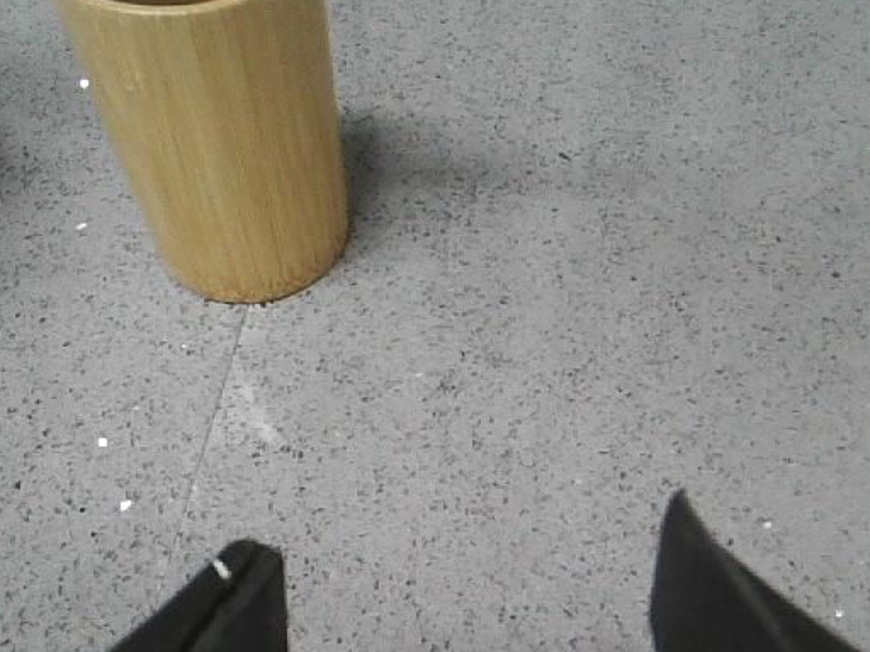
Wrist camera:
What distance is the bamboo holder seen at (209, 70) from the camera at? [cm]
24.5 cm
With respect to the gripper, is the bamboo holder located on the left or on the right?
left
